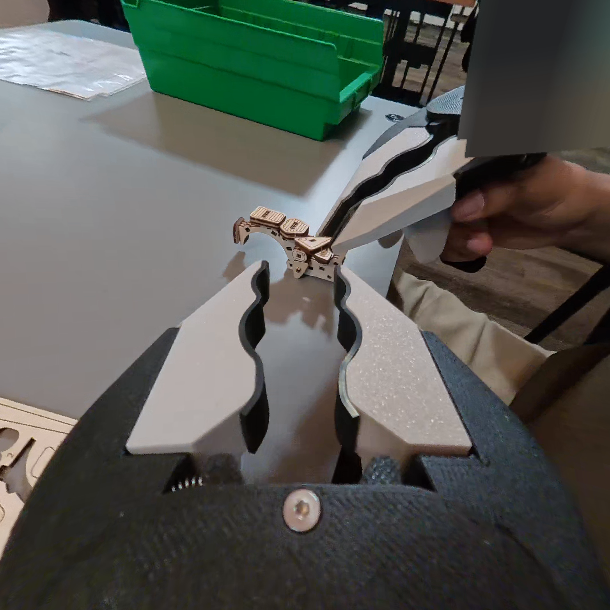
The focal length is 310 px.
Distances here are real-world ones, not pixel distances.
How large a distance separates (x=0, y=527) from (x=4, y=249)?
188 millimetres

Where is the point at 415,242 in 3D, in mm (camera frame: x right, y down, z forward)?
(62, -35, 174)

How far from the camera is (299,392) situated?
18.6 cm

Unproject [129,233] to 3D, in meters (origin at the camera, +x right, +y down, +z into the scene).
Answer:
(-0.141, -0.059, 0.254)

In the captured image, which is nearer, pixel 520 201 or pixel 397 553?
pixel 397 553

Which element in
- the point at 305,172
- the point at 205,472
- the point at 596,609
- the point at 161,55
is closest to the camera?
the point at 596,609

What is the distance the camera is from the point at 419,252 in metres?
0.180

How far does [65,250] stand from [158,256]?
0.066 m

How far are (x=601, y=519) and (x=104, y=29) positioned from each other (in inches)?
37.73

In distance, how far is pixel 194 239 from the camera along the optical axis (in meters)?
0.258

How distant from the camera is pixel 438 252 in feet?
0.623

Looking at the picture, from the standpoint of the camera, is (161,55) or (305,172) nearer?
(305,172)

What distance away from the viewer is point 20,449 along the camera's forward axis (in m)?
0.150

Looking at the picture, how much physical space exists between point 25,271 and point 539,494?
0.952ft

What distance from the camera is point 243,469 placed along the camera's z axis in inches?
6.19

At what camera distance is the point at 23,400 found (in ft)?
0.544

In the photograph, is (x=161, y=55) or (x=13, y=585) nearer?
(x=13, y=585)

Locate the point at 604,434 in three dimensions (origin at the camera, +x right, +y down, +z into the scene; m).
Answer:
(0.161, 0.069, 0.169)

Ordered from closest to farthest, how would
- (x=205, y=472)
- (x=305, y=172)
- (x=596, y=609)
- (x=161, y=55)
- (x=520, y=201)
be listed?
(x=596, y=609), (x=205, y=472), (x=520, y=201), (x=305, y=172), (x=161, y=55)

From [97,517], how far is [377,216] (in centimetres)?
14.2

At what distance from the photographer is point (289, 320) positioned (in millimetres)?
218

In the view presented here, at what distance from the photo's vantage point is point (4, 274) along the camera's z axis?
0.704 feet

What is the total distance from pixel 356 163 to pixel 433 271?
1081 mm
